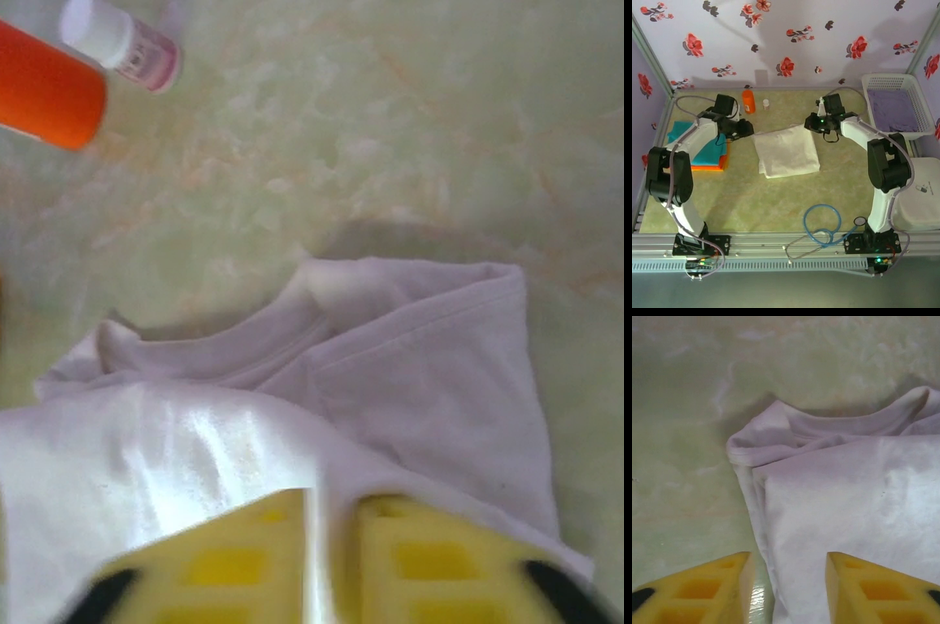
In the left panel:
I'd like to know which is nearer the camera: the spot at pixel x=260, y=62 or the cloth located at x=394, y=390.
The cloth located at x=394, y=390
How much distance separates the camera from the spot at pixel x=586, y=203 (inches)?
5.9 in
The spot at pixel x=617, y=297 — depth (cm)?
14.4 cm
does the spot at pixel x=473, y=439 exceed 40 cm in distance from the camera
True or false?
False
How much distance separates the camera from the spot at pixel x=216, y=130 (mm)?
246 mm
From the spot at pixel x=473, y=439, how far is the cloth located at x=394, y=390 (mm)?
30 mm
